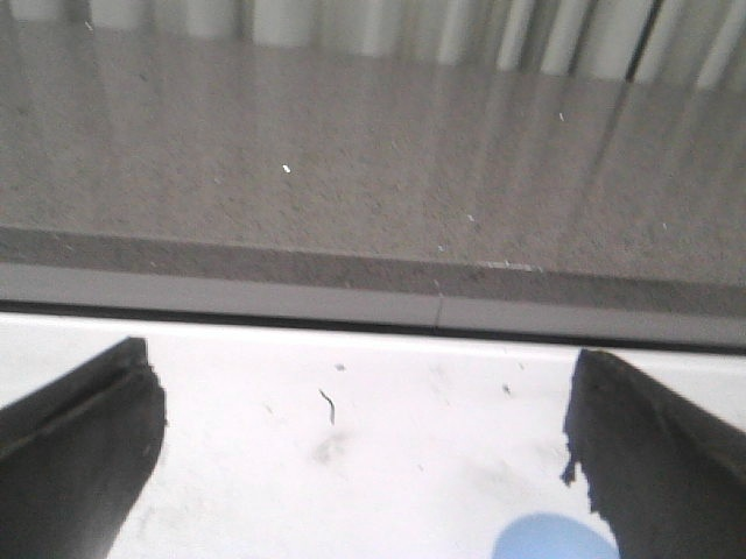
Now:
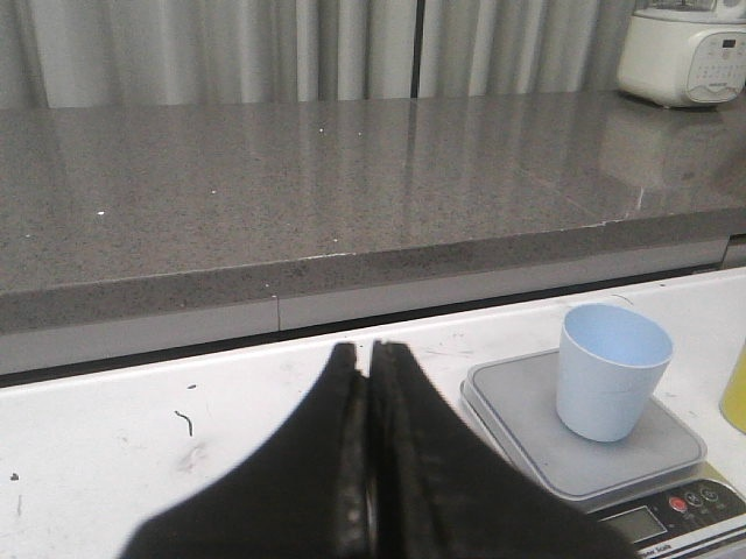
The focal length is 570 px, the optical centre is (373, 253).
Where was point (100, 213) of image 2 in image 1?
[285, 168]
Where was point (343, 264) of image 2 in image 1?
[524, 278]
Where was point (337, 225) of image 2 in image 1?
[524, 228]
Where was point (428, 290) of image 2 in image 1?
[614, 324]
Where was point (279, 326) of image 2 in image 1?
[435, 323]
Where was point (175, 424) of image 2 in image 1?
[318, 405]
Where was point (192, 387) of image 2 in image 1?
[341, 368]
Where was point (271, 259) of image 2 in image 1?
[446, 256]
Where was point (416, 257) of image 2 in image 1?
[612, 288]
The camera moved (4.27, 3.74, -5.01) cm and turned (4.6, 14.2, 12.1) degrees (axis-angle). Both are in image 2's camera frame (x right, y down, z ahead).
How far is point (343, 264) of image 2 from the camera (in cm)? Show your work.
Match in image 1: (524, 278)
Lens distortion: small
Corrected for the turn = (524, 278) rotated by (-4.6, -14.2, -12.1) degrees = (387, 306)
Disparity in x = 387 - 343 = 44 px
Pixels from centre = 387 - 373 = 14 px
Depth = (focal length * move right - pixels from centre * move ahead) / disparity = (570 * 4.27 - 14 * (-5.01)) / 44 = (2433.9 - (-70.14)) / 44 = 2504.04 / 44 = 56.9 cm
